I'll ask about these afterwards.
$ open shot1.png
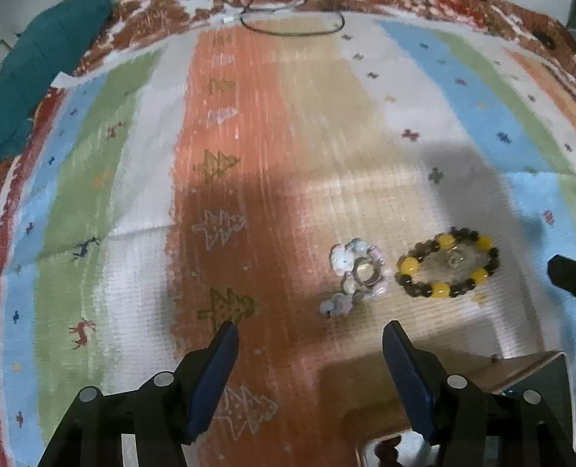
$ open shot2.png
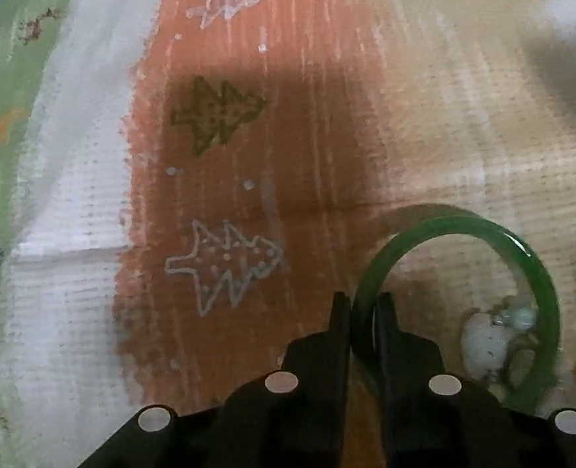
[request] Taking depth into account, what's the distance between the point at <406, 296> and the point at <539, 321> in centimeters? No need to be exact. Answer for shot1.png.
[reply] Roughly 13 cm.
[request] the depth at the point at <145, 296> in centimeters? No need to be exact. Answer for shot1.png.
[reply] 19 cm or so.
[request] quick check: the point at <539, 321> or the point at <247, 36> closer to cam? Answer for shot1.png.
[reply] The point at <539, 321> is closest.
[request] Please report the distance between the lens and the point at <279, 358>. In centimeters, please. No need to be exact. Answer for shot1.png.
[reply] The depth is 16 cm.
